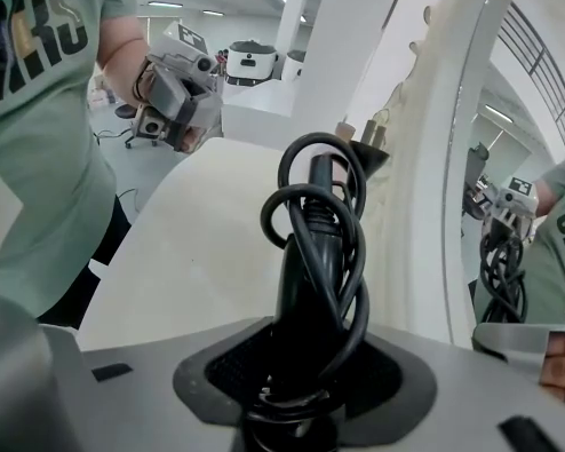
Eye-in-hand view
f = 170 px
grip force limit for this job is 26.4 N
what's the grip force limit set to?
26.4 N
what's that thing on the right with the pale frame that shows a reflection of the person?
a mirror
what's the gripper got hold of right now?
a black handle with a coiled cord
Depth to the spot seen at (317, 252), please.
Approximately 8.5 cm
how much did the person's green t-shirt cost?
i can't tell the shirt's price from a photo.
